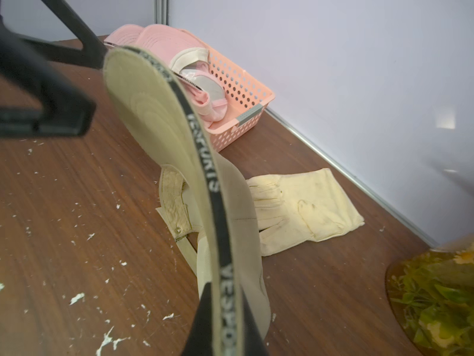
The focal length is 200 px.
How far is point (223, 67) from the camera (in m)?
0.476
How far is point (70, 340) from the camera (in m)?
0.215
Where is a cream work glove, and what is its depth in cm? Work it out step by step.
Position in the image: (305, 209)
Endpoints: (297, 174), (313, 241)
Apparent size = √((313 - 297)² + (241 - 174)²) = 69 px
True size ≈ 13.7 cm
Depth = focal length · true size / apparent size = 200 · 13.7 / 69 = 39.7 cm
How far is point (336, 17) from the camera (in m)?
0.374
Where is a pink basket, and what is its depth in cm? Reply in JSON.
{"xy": [248, 95], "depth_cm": 46.4}
